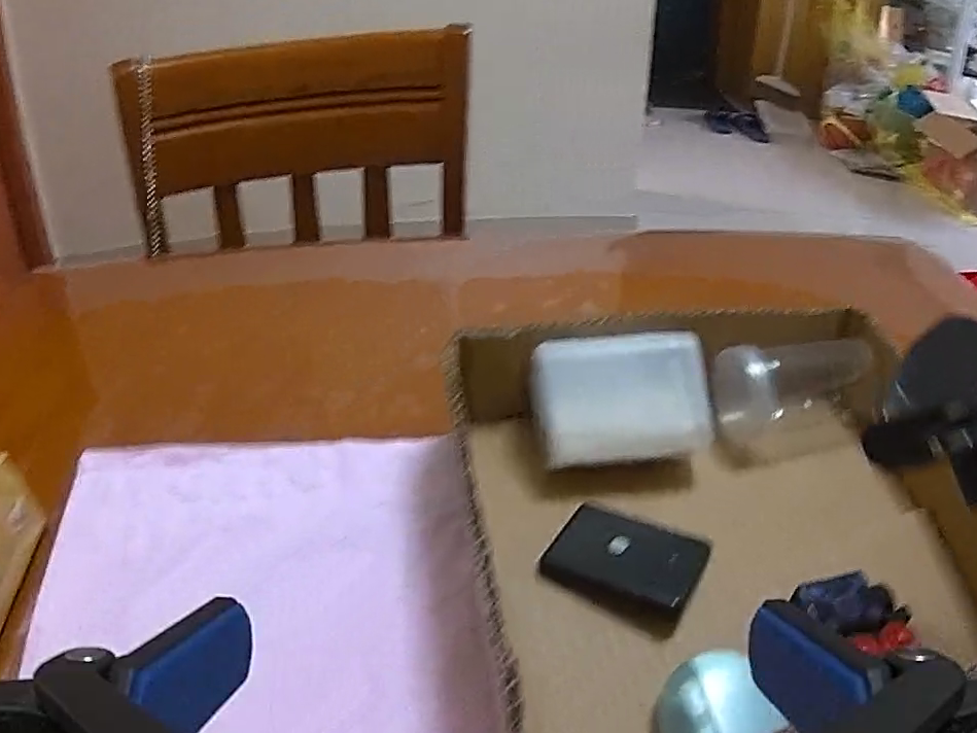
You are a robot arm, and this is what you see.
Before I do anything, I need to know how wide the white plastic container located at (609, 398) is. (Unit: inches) 2.5in
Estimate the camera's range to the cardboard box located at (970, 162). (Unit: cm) 255.6cm
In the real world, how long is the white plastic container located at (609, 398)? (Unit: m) 0.088m
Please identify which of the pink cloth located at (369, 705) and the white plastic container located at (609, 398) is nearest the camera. the pink cloth
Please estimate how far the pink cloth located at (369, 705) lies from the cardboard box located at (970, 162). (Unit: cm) 320.8cm
